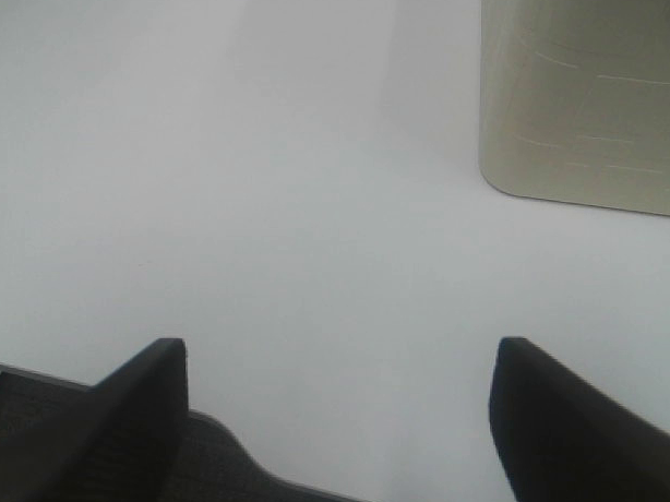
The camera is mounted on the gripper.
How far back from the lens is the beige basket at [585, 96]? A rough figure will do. 13 inches.
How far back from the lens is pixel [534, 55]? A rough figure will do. 12 inches.
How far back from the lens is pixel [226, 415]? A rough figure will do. 13 inches.
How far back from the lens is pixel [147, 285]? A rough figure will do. 15 inches.
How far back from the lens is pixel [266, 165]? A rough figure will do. 17 inches.
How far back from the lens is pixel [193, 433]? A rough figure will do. 13 inches.
